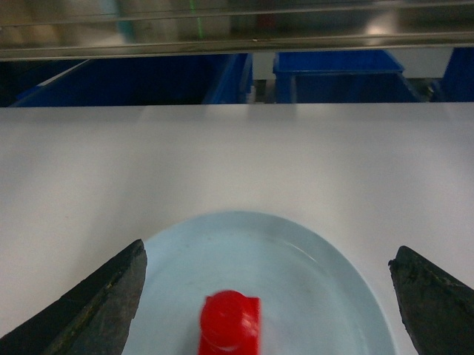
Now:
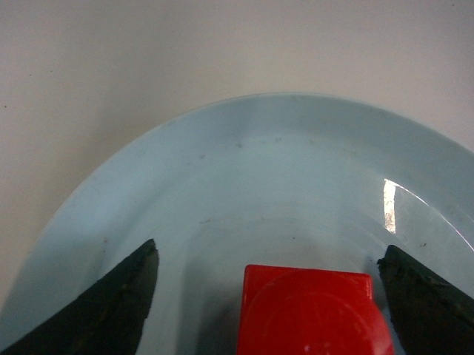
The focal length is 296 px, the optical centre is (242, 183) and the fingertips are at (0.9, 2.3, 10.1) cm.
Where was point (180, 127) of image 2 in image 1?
[176, 229]
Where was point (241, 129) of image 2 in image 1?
[210, 229]
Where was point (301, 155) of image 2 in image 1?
[243, 243]
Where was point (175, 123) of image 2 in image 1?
[173, 227]
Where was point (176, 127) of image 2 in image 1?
[173, 229]
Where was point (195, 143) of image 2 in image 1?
[184, 238]
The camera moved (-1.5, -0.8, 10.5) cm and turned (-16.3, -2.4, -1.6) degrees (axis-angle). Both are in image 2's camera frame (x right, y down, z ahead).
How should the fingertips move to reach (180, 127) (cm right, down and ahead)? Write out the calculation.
In image 1: (176, 229)
Lens distortion: small
Corrected for the turn = (176, 229) rotated by (16.3, 2.4, 1.6) degrees = (189, 142)
Disparity in y = 142 − 127 = 15 px
Pixels from centre = 142 − 183 = -41 px
Depth = (focal length × move down − pixels from centre × move ahead) / disparity = (296 × (-0.8) − (-41) × 10.5) / 15 = (-236.8 − (-430.5)) / 15 = 193.7 / 15 = 12.9 cm
Right of the camera = (x − centre x) × depth / focal length = (180 − 242) × 12.9 / 296 = -2.7 cm
Down from the camera = (y − centre y) × depth / focal length = (127 − 183) × 12.9 / 296 = -2.4 cm
Offset = (right, down, depth) − fingertips = (-2.7, -2.4, 12.9) − (0.9, 2.3, 10.1) = (-3.6, -4.7, 2.8) cm
Is that point where the fingertips would close? no
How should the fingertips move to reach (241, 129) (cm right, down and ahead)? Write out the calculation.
In image 1: (210, 229)
Lens distortion: small
Corrected for the turn = (210, 229) rotated by (16.3, 2.4, 1.6) degrees = (223, 143)
Disparity in x = 223 − 241 = -18 px
Pixels from centre = 223 − 242 = -19 px
Depth = (focal length × move right − pixels from centre × move ahead) / disparity = (296 × (-1.5) − (-19) × 10.5) / (-18) = (-444 − (-199.5)) / (-18) = -244.5 / (-18) = 13.6 cm
Right of the camera = (x − centre x) × depth / focal length = (241 − 242) × 13.6 / 296 = 0.0 cm
Down from the camera = (y − centre y) × depth / focal length = (129 − 183) × 13.6 / 296 = -2.5 cm
Offset = (right, down, depth) − fingertips = (0.0, -2.5, 13.6) − (0.9, 2.3, 10.1) = (-0.9, -4.8, 3.5) cm
Is that point where the fingertips would close? no
